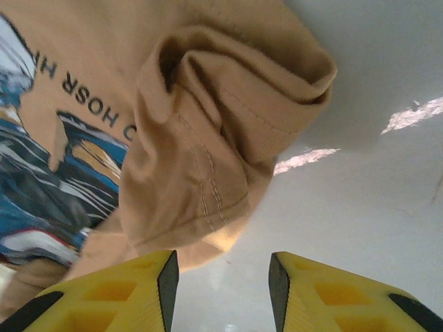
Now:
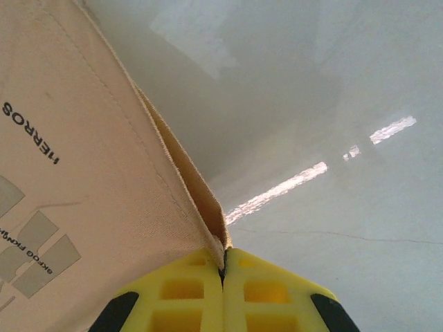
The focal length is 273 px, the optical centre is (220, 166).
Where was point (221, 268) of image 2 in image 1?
on the gripper
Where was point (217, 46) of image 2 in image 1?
out of view
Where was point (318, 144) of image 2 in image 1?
out of view
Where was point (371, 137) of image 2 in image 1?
out of view
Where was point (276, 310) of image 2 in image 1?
on the gripper
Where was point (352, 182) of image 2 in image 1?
out of view
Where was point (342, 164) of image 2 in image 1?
out of view
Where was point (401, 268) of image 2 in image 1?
out of view
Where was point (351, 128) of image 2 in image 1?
out of view
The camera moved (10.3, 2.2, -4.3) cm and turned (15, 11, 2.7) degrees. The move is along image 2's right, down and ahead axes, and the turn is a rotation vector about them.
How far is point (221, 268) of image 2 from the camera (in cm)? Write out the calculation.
In image 1: it moves with the camera, so can't triangulate
Depth: about 7.6 cm
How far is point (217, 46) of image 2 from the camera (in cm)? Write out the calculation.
In image 1: out of view, so can't triangulate
Depth: about 10.3 cm
